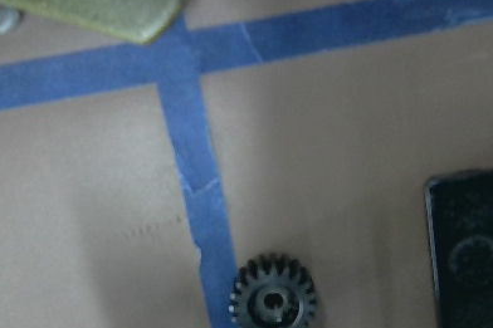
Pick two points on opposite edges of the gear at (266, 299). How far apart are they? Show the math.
Actual span ≈ 2.1 cm
Opposite edges: (230, 299), (316, 299)
Apparent span = 316 - 230 = 86 px
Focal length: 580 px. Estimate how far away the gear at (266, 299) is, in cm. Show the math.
Depth = focal length × actual span / apparent span = 580 × 2.1 / 86 = 14.2 cm
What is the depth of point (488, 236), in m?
0.141
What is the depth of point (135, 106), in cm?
14.0
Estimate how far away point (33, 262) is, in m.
0.151
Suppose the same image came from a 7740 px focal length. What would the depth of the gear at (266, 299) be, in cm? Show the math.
Depth = focal length × actual span / apparent span = 7740 × 2.1 / 86 = 189.0 cm
